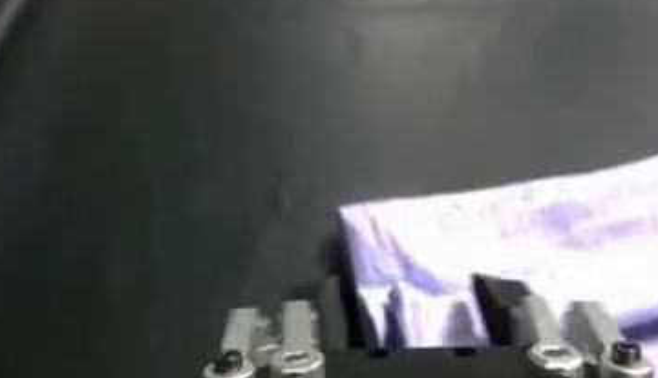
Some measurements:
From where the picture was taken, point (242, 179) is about 32 cm away.
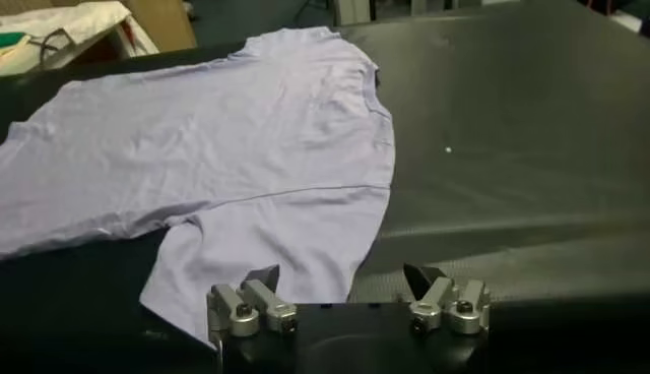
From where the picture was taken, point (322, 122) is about 43 cm away.
